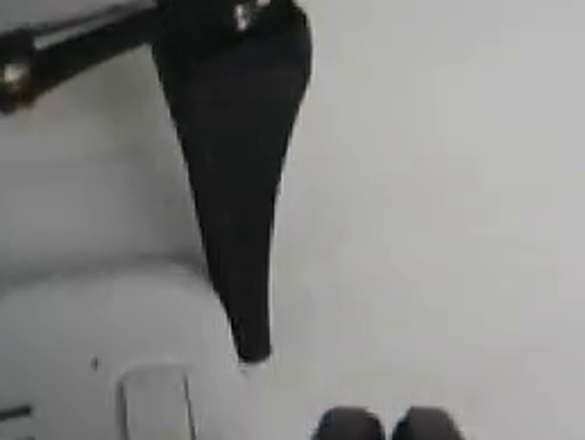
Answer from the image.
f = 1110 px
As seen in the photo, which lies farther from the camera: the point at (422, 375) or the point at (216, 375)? The point at (422, 375)
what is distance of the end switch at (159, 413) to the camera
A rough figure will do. 0.21 meters
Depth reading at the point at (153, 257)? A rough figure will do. 0.26 meters
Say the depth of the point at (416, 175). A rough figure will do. 0.27 meters
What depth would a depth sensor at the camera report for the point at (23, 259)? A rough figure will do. 0.26 meters
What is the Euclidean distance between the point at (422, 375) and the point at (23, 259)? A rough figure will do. 0.09 meters
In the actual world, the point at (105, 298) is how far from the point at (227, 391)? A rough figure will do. 0.03 meters
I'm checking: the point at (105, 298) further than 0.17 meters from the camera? Yes
